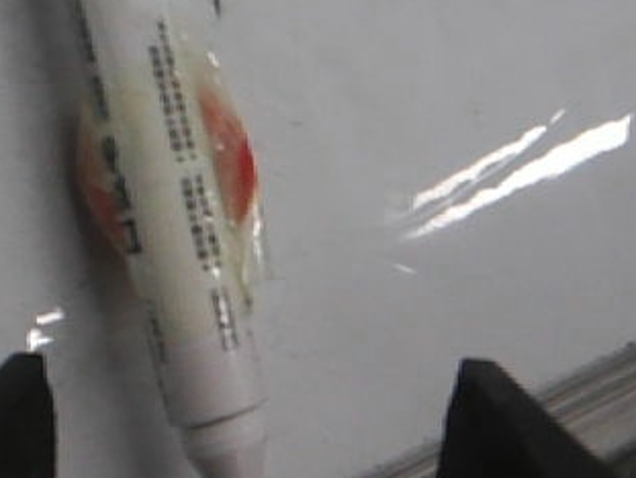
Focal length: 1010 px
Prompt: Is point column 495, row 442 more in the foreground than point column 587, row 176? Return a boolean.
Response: true

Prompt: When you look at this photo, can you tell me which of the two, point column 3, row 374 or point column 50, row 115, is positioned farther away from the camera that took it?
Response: The farther one is point column 50, row 115.

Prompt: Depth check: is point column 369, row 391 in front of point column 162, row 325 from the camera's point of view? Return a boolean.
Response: false

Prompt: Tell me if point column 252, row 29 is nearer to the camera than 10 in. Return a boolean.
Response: true

